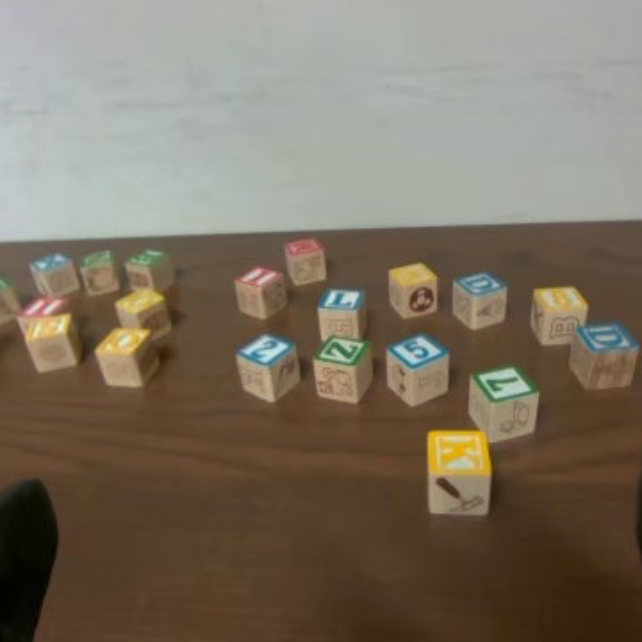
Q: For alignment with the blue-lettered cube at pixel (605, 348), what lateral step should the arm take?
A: 6.5 inches to the right, roughly.
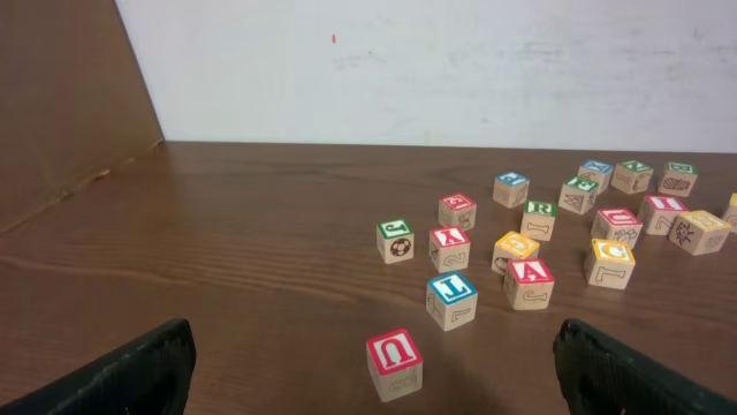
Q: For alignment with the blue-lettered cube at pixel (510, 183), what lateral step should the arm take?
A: 6.3 inches to the right, roughly.
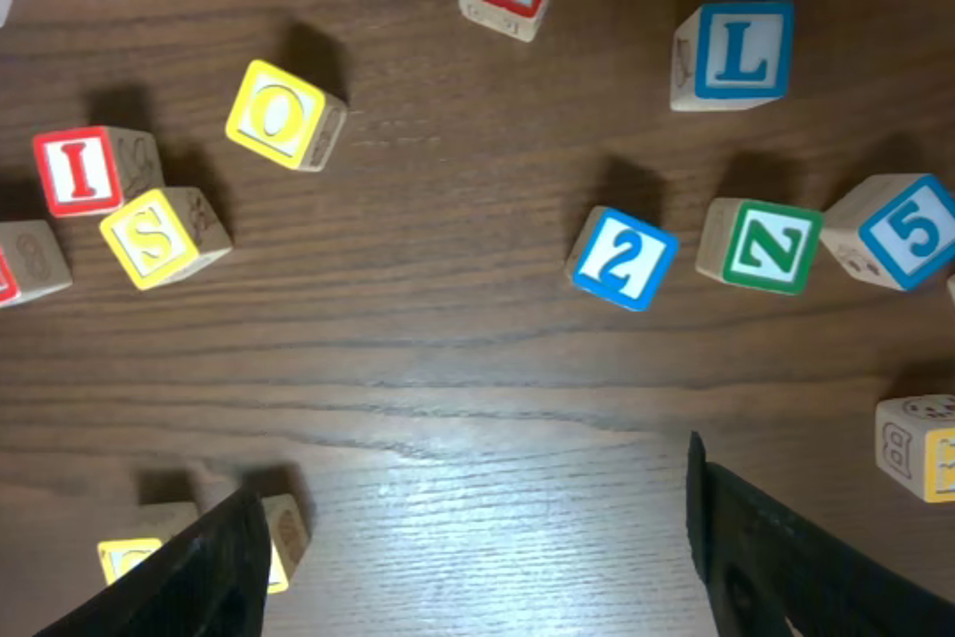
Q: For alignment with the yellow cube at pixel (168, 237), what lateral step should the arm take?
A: 4.4 inches to the left, roughly.
